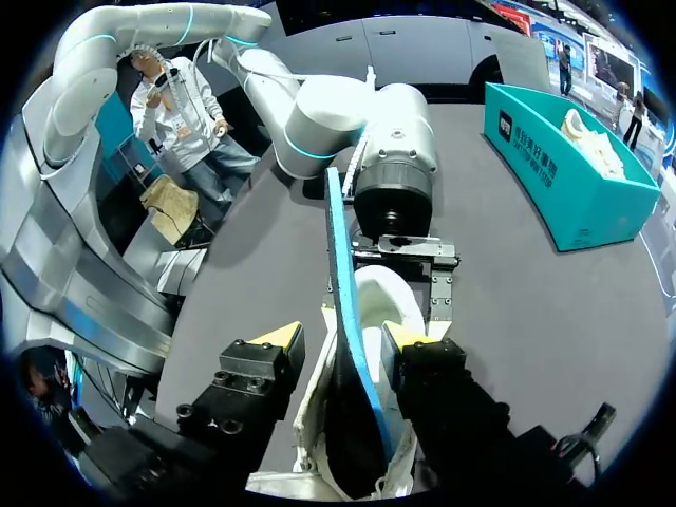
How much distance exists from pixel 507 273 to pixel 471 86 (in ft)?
8.28

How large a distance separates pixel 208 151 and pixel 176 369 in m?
1.26

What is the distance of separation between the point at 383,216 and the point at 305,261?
171 mm

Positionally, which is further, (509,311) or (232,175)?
(232,175)

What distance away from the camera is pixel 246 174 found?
1.32m

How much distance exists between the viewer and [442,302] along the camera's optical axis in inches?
7.22

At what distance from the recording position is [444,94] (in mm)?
1832

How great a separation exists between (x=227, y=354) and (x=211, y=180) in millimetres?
1469

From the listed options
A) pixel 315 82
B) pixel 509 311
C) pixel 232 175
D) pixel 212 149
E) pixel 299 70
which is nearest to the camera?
pixel 509 311

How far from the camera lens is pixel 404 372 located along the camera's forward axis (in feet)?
0.24

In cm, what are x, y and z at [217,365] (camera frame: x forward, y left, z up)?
(24.1, 17.4, -17.0)

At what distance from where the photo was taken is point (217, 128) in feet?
3.57

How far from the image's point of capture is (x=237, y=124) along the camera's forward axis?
230.6 centimetres

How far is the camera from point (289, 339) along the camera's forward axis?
94mm

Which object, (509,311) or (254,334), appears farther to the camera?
(254,334)

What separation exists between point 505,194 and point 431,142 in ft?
0.58

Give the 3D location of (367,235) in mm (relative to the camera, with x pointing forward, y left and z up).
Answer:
(227, -25, 9)

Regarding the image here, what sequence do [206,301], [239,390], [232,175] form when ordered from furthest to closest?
[232,175] > [206,301] > [239,390]

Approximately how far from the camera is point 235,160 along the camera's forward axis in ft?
4.05

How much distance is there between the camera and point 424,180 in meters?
0.17

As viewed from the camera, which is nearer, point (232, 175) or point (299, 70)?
point (232, 175)

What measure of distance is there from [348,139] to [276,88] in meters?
0.18

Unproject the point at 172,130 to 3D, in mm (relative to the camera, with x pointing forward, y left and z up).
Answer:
(872, 962, 640)
